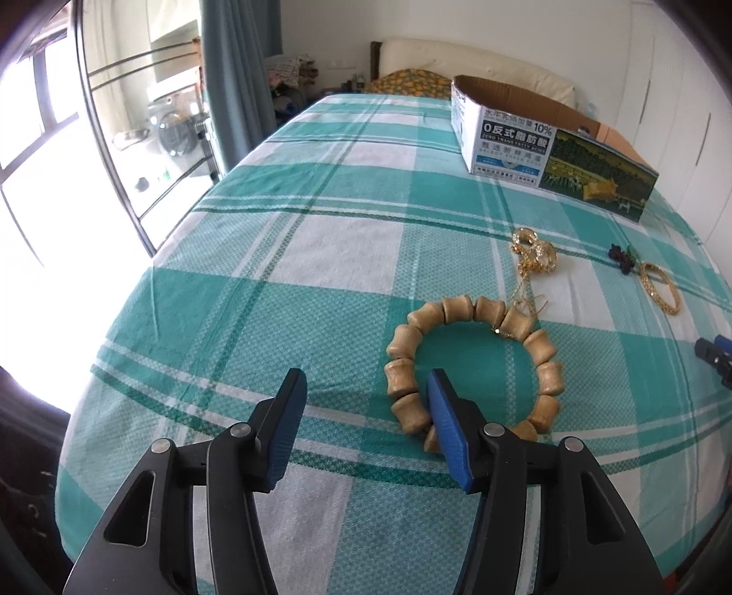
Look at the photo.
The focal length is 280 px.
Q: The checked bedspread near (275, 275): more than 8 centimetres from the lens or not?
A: Yes
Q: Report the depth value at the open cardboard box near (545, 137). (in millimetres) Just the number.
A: 210
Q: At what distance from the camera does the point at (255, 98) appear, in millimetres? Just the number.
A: 1282
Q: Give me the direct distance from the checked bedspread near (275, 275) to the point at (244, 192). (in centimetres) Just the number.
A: 13
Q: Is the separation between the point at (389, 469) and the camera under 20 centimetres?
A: Yes
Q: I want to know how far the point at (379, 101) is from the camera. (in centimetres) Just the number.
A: 50
